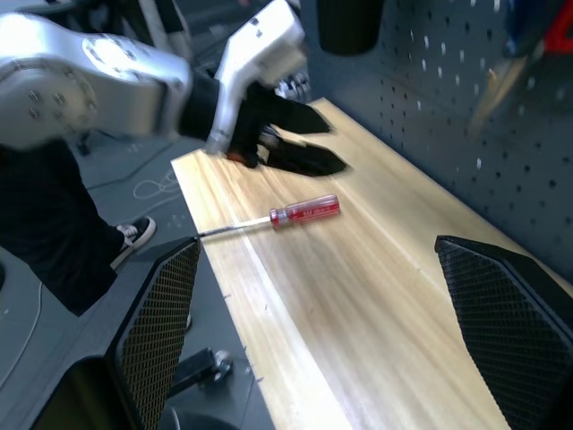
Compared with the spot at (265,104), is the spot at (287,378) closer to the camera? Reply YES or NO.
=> NO
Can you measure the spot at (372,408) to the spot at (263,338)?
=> 4 inches
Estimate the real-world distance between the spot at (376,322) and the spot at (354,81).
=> 14 inches
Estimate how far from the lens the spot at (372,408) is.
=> 11 inches
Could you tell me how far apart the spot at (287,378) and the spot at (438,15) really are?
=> 14 inches
